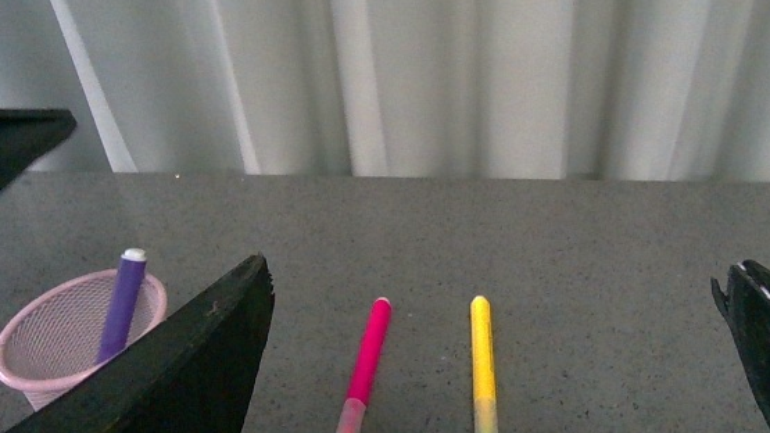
### Is the purple pen @ [131, 269] to the right of the pink pen @ [355, 404] or to the left of it, in the image?
Options: left | right
left

### Relative to the photo, should the pink pen @ [355, 404] be pushed down or up so it arrives at the purple pen @ [131, 269]?
Options: down | up
up

### Would the fingertips end up beyond the purple pen @ [131, 269] if the gripper moved forward exactly 4 inches?
Options: No | Yes
No

### Say the robot moves its gripper 10 inches forward in the direction it's pointing. Would the fingertips end up past where they'd be level with the pink pen @ [355, 404]?
Options: Yes | No
Yes

